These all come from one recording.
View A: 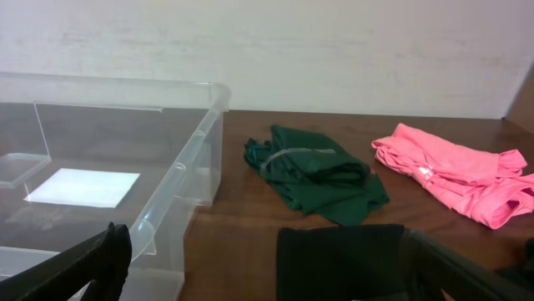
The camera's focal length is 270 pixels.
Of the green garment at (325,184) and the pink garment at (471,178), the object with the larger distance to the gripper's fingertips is the pink garment.
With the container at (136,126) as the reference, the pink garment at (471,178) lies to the right in the picture.
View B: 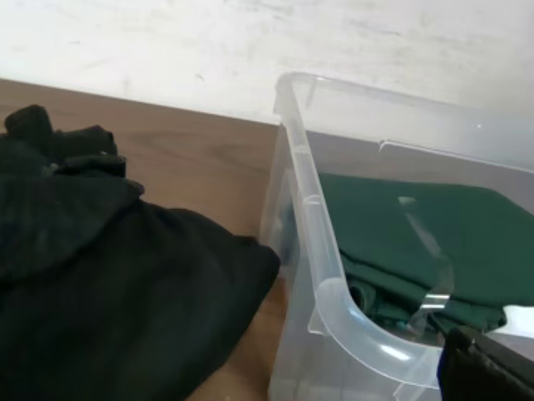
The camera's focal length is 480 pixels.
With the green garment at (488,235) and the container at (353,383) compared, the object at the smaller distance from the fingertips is the container.
